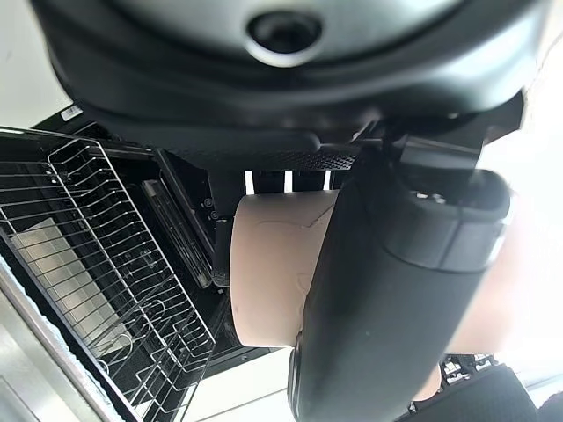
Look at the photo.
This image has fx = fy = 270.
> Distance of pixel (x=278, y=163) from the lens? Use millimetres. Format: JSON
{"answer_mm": 84}
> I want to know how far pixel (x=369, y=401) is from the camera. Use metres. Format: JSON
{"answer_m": 0.08}
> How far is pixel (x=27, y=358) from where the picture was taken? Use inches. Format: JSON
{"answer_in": 8}
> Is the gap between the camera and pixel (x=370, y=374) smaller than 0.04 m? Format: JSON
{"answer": false}
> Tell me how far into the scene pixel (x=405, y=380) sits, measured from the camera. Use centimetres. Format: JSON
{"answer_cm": 7}
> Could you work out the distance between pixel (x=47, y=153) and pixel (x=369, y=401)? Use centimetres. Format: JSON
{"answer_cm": 65}
